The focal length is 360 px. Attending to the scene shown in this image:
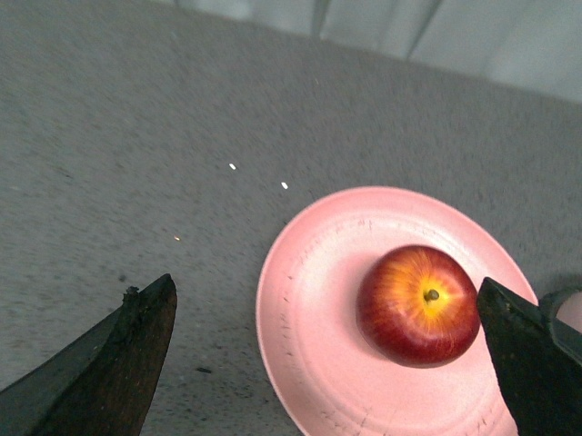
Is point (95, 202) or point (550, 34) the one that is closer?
point (95, 202)

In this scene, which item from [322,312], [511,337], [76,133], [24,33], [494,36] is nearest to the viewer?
[511,337]

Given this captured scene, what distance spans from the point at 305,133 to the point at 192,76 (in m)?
0.147

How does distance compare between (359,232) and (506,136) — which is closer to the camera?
(359,232)

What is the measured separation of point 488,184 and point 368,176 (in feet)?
0.455

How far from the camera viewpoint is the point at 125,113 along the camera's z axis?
36.8 cm

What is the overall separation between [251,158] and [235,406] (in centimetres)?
22.1

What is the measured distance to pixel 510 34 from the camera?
1.475ft

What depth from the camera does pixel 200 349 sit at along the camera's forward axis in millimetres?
260

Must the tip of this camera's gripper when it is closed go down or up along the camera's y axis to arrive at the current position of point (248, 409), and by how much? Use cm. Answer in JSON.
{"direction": "down", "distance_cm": 10.8}

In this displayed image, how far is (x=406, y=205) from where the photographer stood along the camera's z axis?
328 millimetres

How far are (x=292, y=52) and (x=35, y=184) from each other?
0.329 meters

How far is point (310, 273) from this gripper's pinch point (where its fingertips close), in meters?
0.193

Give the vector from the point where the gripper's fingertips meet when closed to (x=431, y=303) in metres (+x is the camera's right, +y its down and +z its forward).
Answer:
(0.077, 0.031, 0.122)

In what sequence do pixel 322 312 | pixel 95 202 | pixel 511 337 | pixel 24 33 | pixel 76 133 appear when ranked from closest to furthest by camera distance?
pixel 511 337 → pixel 322 312 → pixel 95 202 → pixel 76 133 → pixel 24 33

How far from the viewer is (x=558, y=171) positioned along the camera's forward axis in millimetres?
424

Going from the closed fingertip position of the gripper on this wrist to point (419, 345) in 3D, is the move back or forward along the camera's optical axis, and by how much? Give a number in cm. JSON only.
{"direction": "forward", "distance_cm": 11.7}

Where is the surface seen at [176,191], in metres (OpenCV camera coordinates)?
(-0.103, -0.029, 0.327)

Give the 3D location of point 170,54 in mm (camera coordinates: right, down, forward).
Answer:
(-142, -201, 427)

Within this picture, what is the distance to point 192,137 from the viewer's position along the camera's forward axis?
0.364 m

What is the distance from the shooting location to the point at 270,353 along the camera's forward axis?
24.2cm

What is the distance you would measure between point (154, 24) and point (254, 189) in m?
0.282

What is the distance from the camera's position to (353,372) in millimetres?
262

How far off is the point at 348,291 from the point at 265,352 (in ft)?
0.298

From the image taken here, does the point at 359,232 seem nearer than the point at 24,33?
Yes

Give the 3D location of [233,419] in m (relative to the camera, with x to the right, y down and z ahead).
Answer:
(-0.038, 0.131, 0.241)

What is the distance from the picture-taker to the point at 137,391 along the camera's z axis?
0.081m
